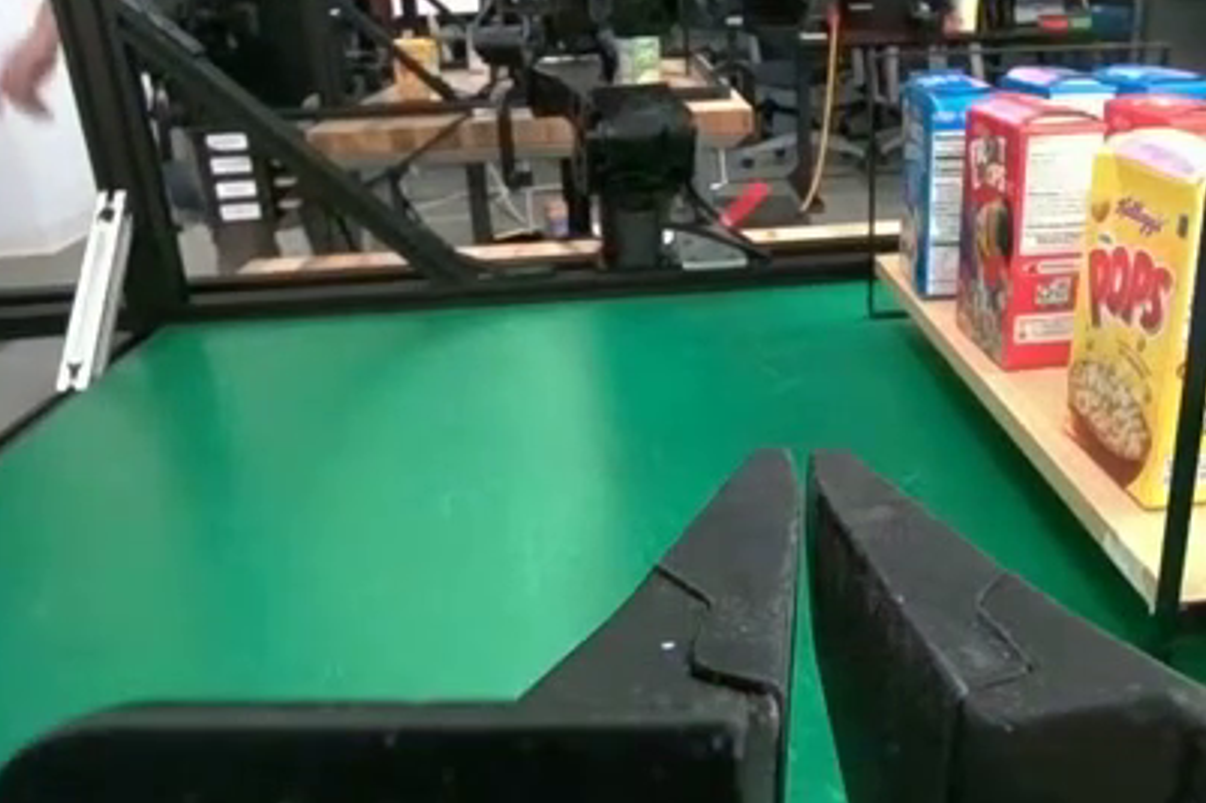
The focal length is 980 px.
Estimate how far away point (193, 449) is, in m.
0.538
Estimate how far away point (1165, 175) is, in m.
0.336
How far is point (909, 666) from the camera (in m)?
0.068
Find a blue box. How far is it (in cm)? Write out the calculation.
Location: (942, 94)
Edge pixels: (941, 296), (946, 74)
Apparent span = sqrt((946 - 941)^2 + (296 - 74)^2) = 222 px
Actual span ≈ 12.7 cm
Distance = focal length * actual span / apparent span = 980 * 12.7 / 222 = 56.1 cm
